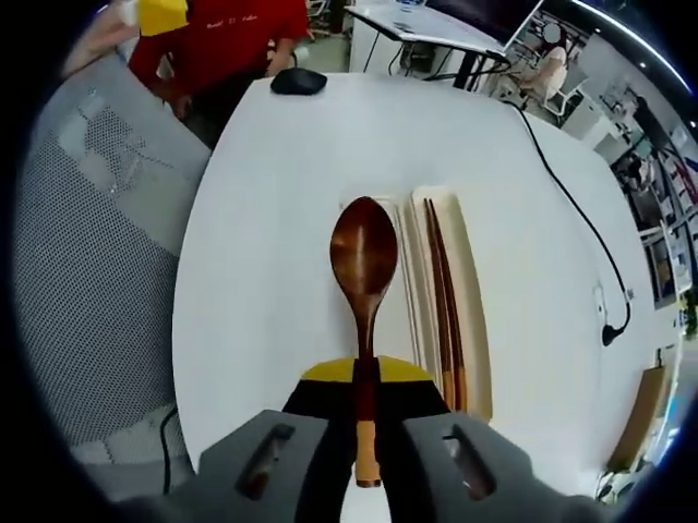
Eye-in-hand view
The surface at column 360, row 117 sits 0.288 m from the camera.
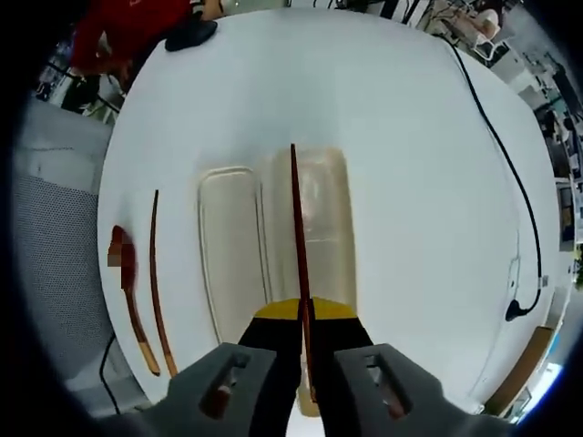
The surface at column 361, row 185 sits 0.151 m from the camera.
